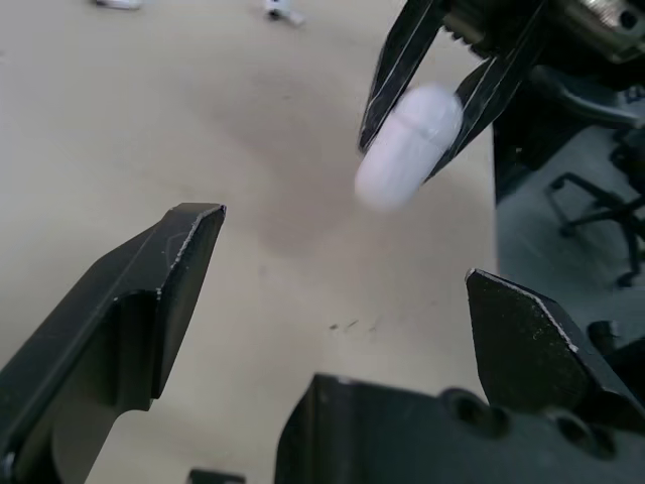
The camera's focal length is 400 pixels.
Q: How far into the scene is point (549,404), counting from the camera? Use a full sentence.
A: The range from the camera to point (549,404) is 3in.
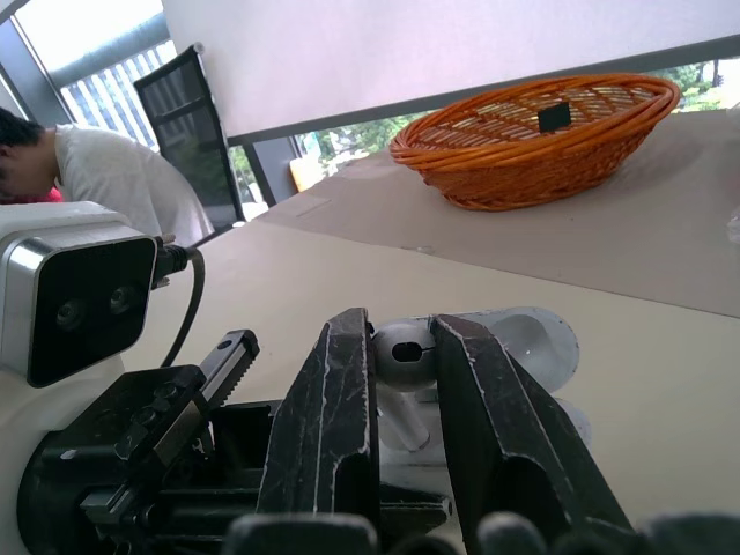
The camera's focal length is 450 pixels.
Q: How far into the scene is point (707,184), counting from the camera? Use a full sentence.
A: The range from the camera to point (707,184) is 14in.
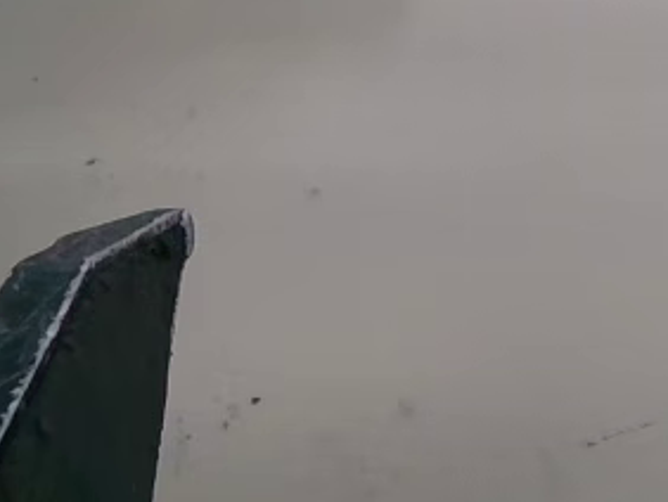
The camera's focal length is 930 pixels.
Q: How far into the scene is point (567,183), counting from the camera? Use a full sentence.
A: The range from the camera to point (567,183) is 11in.
